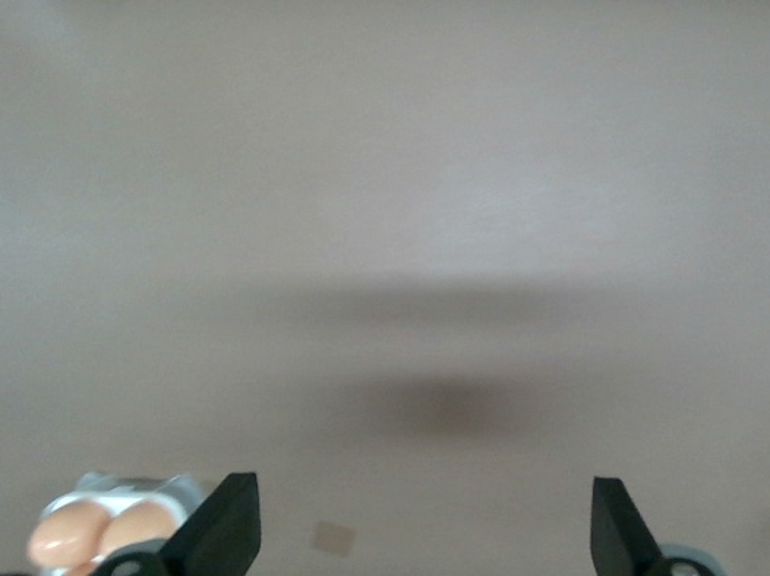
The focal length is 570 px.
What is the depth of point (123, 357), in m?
0.427
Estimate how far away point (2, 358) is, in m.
0.430
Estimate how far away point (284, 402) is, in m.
0.425
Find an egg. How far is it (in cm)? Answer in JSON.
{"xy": [65, 537], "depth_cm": 37.7}
